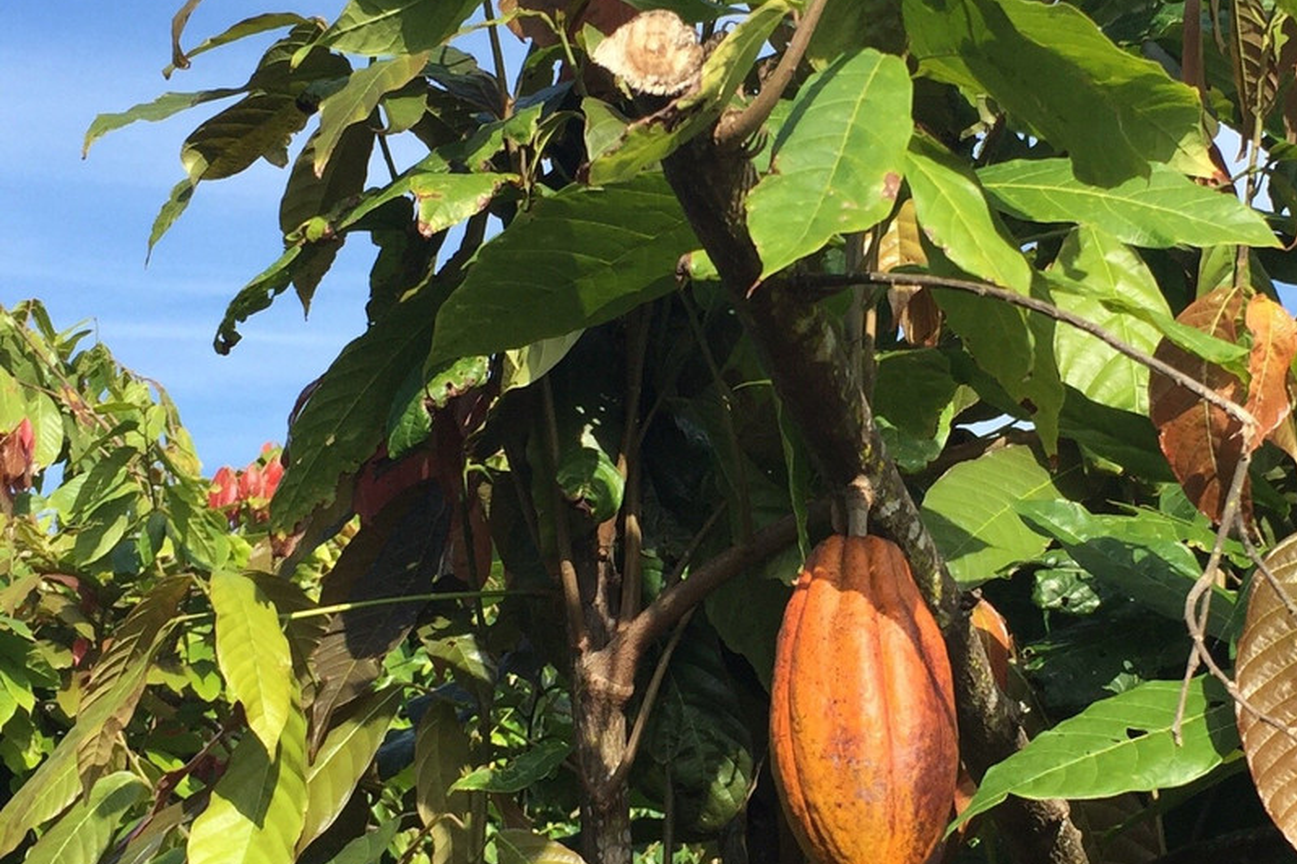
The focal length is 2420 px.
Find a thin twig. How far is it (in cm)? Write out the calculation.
Location: (1047, 312)
Edge pixels: (794, 273), (1253, 421)
Size in the image = sqrt((1253 - 794)**2 + (421 - 273)**2) = 482 px
Physical size ~ 20.4 cm
Distance = focal length * physical size / size in the image = 2420 * 20.4 / 482 = 102.4 cm
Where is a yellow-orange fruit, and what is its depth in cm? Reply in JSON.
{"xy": [864, 721], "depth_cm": 114.7}
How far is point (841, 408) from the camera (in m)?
1.13
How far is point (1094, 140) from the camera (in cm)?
106.9
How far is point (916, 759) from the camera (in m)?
1.15
